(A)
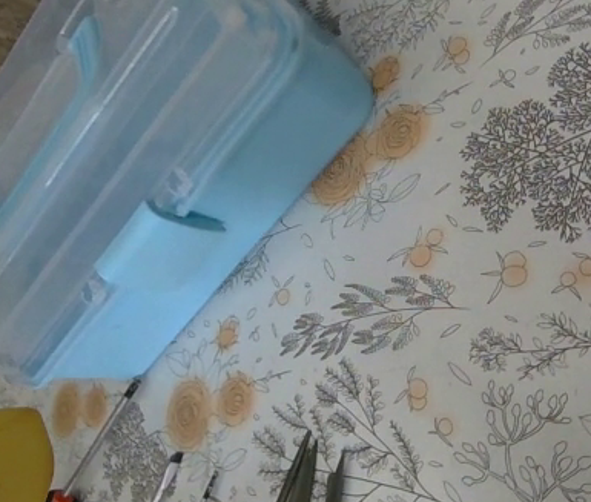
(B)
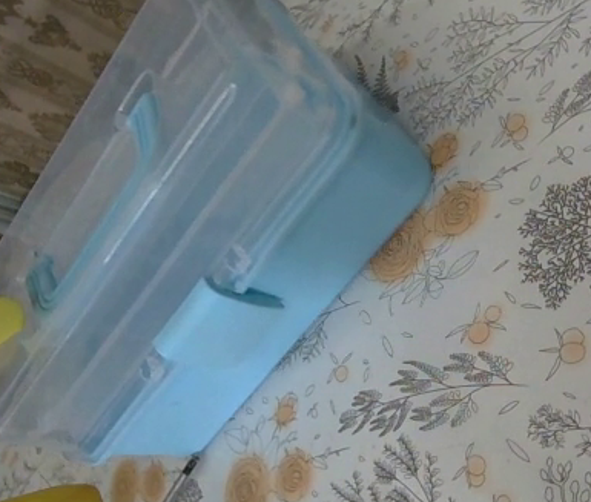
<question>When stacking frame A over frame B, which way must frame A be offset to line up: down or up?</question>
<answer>Down.</answer>
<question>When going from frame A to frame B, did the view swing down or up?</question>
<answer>Up.</answer>
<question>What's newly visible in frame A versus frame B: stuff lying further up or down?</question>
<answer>Down.</answer>
